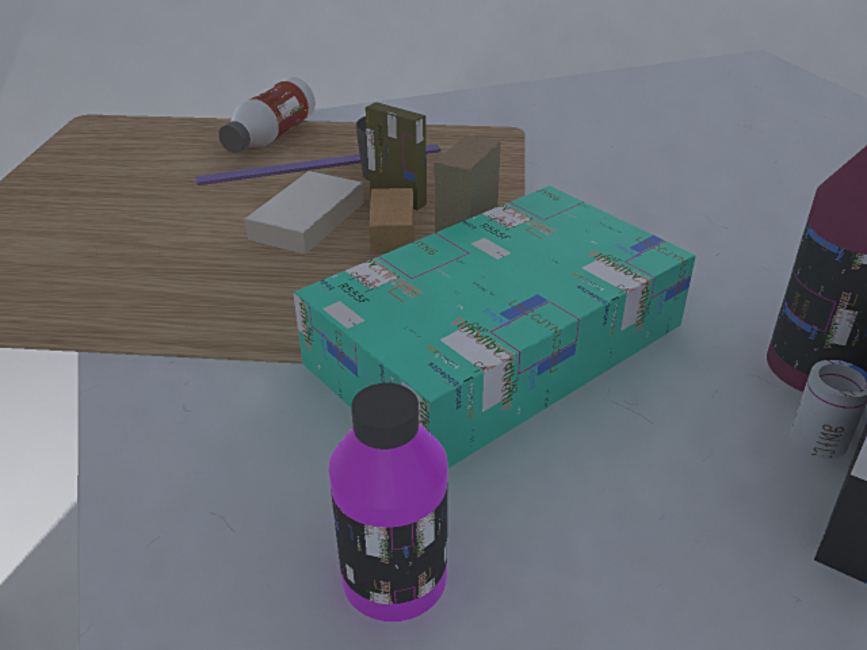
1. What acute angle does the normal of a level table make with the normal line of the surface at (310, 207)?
roughly 0°
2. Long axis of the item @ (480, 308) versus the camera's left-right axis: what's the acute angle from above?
roughly 39°
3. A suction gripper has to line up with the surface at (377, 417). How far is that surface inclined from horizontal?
roughly 0°
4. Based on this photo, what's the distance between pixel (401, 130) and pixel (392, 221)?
roughly 9.1 cm
